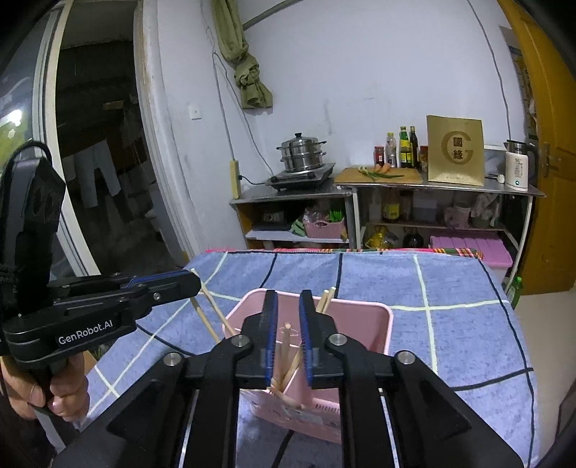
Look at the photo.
| the surface at (431, 95) vs the surface at (160, 264) farther | The surface at (160, 264) |
| estimated depth of the surface at (439, 129) | 70.0 centimeters |
| measured distance the surface at (325, 54) to the surface at (285, 404) | 167.4 centimeters |
